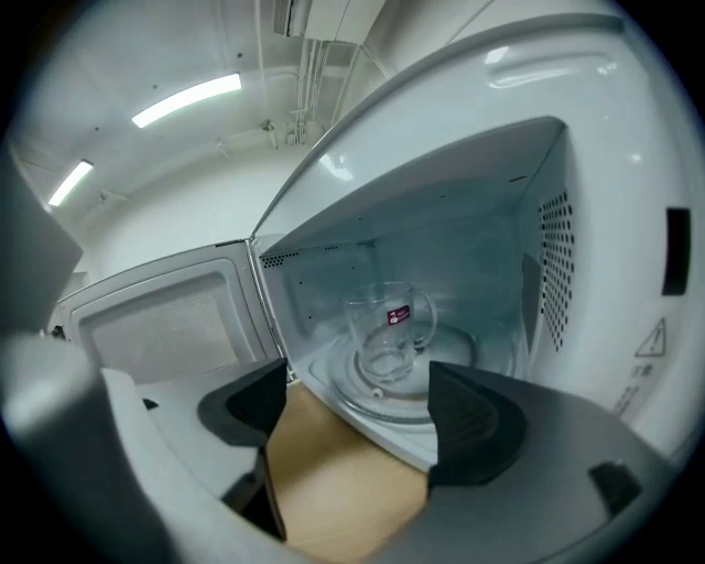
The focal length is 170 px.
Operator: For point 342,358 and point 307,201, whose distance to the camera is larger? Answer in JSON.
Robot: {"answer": "point 342,358"}
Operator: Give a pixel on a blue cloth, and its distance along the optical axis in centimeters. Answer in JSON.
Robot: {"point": null, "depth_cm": null}
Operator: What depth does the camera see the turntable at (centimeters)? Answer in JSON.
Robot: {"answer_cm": 7}
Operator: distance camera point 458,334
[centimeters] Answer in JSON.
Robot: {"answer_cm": 22}
